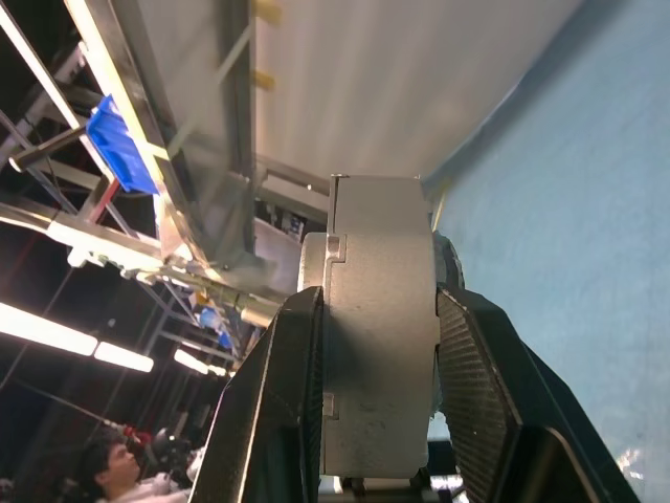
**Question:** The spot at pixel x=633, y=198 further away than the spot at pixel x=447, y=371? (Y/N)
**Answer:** Y.

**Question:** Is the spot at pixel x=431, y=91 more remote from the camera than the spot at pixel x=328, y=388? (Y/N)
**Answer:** Y.

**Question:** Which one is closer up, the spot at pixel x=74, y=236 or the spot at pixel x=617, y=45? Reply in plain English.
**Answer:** The spot at pixel x=617, y=45, it seems.

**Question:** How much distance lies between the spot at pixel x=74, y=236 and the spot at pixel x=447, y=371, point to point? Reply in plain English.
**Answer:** I get 42 inches.

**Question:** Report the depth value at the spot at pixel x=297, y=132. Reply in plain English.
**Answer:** Approximately 37 inches.

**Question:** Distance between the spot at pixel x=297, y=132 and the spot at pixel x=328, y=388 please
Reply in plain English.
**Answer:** 36 inches

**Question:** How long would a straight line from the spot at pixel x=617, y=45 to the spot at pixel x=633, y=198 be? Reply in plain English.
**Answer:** Best guess: 9 inches.

